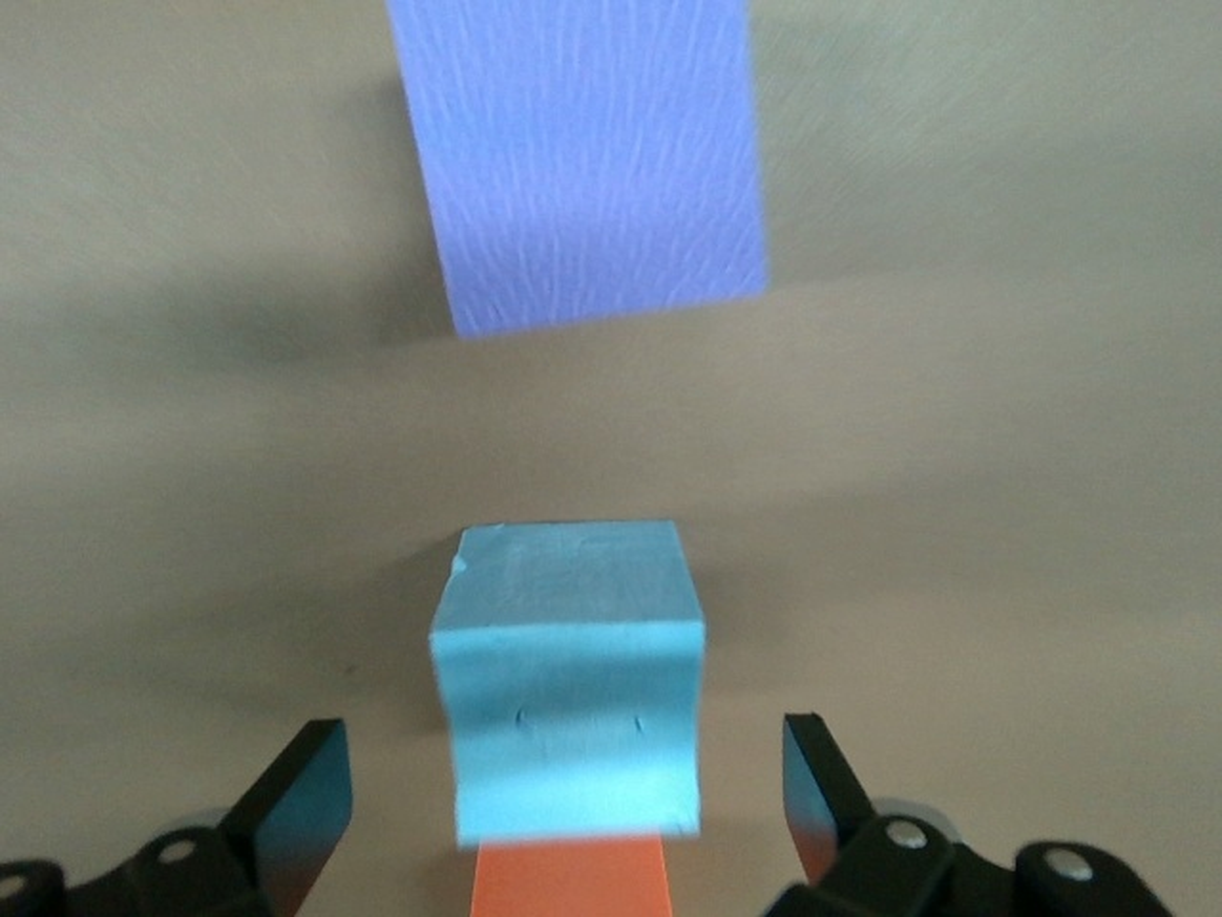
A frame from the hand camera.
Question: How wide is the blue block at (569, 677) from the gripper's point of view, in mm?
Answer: 56

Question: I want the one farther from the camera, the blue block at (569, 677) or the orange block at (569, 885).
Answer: orange block

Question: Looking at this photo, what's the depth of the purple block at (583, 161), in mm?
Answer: 119

